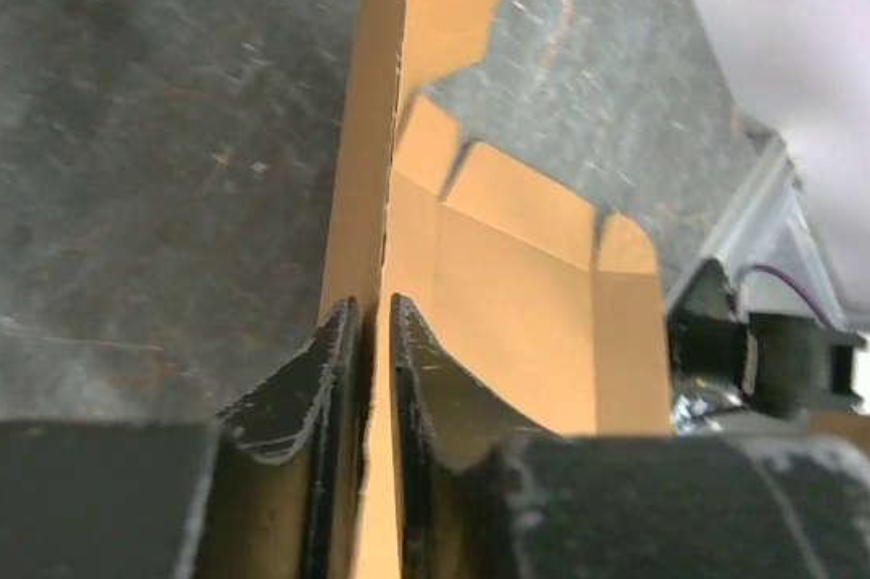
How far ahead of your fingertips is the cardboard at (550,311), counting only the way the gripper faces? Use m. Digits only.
0.188
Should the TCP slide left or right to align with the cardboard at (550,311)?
right
